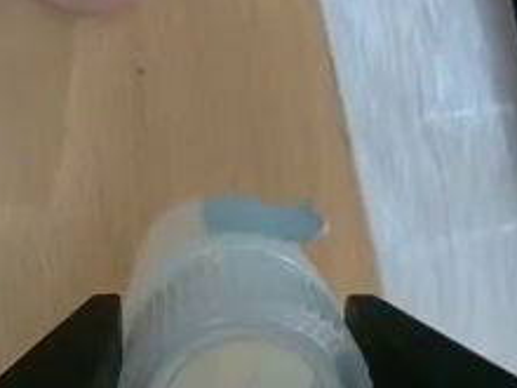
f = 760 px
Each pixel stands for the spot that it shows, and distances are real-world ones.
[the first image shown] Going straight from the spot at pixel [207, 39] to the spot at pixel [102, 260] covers fifty-four millimetres.
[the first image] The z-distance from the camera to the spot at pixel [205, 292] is ninety-one millimetres.
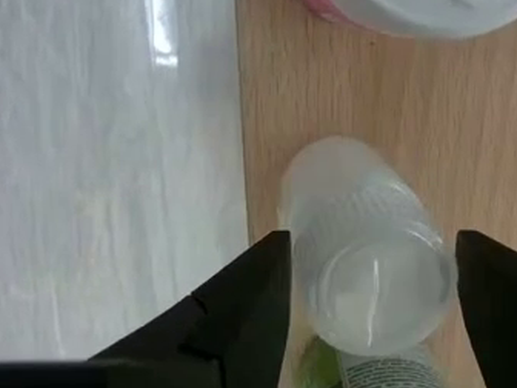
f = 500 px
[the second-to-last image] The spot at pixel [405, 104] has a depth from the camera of three hundred forty millimetres.
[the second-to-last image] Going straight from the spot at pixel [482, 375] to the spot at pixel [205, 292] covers thirty-two millimetres.
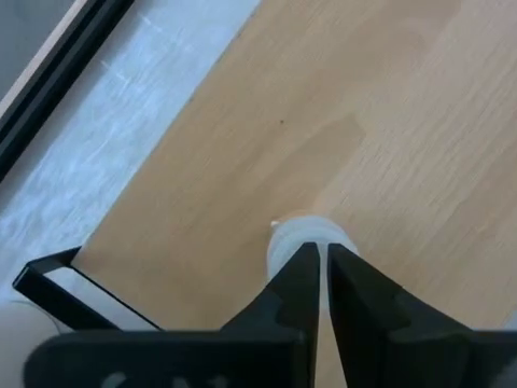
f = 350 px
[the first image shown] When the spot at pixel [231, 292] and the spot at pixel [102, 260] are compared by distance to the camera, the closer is the spot at pixel [231, 292].
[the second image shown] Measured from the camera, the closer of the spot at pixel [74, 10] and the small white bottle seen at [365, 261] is the small white bottle seen at [365, 261].
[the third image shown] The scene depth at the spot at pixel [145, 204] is one hundred seventy-nine millimetres.
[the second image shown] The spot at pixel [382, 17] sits sixty-six millimetres from the camera.
